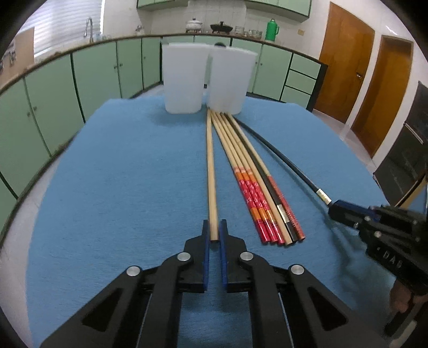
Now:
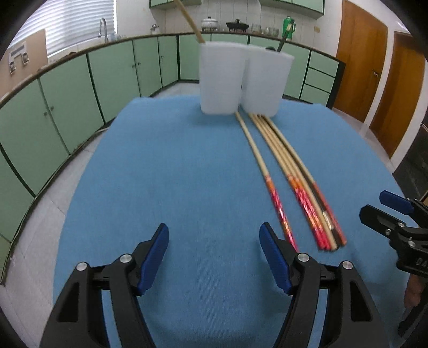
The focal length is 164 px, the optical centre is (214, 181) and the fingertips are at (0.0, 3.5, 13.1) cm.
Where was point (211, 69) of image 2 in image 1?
[174, 68]
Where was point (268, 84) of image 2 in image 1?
[230, 82]
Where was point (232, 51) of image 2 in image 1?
[195, 50]
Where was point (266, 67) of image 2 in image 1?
[228, 65]
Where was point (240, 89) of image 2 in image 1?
[203, 88]
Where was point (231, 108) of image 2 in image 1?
[195, 107]
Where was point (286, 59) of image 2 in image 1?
[248, 56]
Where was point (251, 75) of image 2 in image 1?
[213, 74]
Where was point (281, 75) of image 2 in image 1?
[243, 73]
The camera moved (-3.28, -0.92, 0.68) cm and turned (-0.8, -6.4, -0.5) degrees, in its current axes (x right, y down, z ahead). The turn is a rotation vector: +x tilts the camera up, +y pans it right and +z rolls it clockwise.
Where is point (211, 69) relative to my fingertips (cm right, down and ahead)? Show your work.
Same point in image 1: (174, 68)
Lens distortion: too large to triangulate
Estimated depth ≈ 19.6 cm
Right of the camera ≈ -0.5 cm
Down from the camera ≈ -16.2 cm
From the fingertips = (right, down, depth) - fingertips = (-0.5, -16.2, 19.6) - (0.0, 3.5, 13.1) = (-0.5, -19.7, 6.5) cm
Would closing now pinch that exact spot? no
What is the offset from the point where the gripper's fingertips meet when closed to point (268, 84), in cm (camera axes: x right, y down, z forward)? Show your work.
Same point in image 1: (230, 82)
Lens distortion: too large to triangulate
Estimated depth ≈ 21.8 cm
Right of the camera ≈ 8.6 cm
Down from the camera ≈ -15.6 cm
From the fingertips = (right, down, depth) - fingertips = (8.6, -15.6, 21.8) - (0.0, 3.5, 13.1) = (8.6, -19.1, 8.7) cm
Would closing now pinch that exact spot? no
